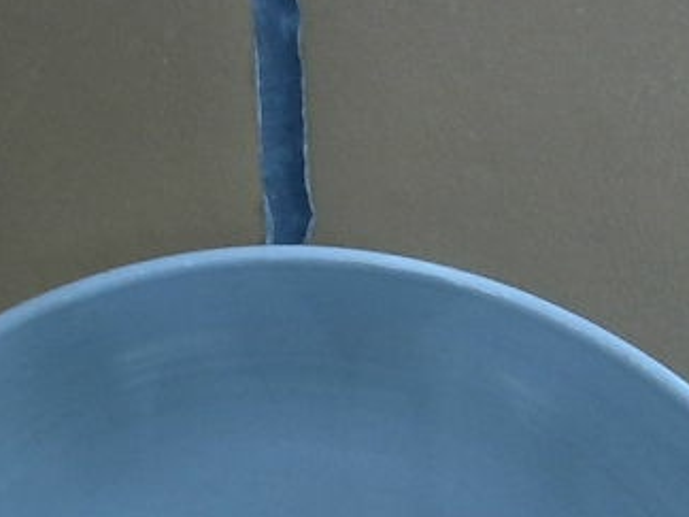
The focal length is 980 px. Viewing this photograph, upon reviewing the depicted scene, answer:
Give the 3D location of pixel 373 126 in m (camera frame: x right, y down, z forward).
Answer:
(0.005, -0.026, 0.197)

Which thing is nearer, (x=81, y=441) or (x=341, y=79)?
(x=81, y=441)

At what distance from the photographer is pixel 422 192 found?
19.5 cm

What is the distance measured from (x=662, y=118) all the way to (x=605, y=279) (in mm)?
35

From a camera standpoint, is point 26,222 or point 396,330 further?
point 26,222

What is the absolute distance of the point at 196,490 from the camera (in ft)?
0.56

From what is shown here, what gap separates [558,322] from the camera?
162 mm

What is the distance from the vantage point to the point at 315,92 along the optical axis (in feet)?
0.65

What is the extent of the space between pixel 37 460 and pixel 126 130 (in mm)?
68

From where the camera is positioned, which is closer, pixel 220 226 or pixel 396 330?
pixel 396 330

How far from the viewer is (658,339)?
191 mm

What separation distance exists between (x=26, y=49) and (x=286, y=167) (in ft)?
0.19

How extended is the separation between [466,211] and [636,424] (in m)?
0.05

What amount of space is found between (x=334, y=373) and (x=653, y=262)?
0.07 m

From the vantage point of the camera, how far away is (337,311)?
16.6 centimetres

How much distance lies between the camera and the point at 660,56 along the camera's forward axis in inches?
8.06

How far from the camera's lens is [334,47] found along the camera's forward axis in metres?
0.20

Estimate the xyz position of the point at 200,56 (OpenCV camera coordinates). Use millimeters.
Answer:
(-29, -41, 198)

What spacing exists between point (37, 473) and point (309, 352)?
0.05 meters

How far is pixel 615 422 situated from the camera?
0.17 meters

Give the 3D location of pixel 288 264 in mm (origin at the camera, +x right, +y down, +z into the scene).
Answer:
(-9, 1, 161)
